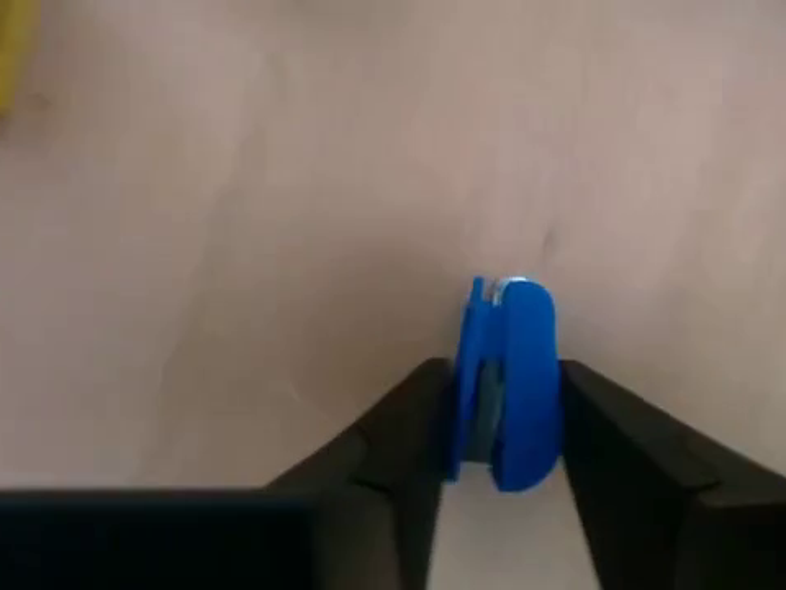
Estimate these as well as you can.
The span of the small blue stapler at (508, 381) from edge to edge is 2 cm.
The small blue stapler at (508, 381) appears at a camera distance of 10 cm.
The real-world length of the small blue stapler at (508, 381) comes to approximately 4 cm.
